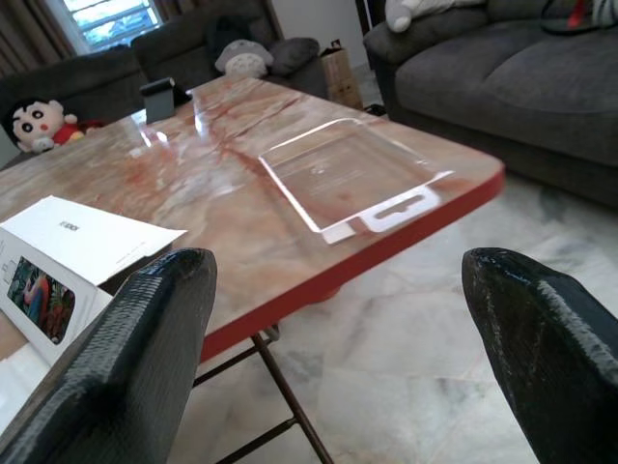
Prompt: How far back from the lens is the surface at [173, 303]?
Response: Roughly 7.1 cm.

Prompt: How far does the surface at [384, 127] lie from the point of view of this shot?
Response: Roughly 39.5 cm.

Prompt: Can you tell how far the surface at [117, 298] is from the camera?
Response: Roughly 6.9 cm.

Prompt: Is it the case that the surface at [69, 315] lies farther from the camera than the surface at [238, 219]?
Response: Nope.

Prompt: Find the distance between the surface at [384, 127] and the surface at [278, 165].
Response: Roughly 11.5 cm.

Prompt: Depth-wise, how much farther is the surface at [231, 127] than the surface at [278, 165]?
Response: Roughly 17.8 cm.

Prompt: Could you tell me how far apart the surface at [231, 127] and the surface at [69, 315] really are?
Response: Roughly 39.1 cm.

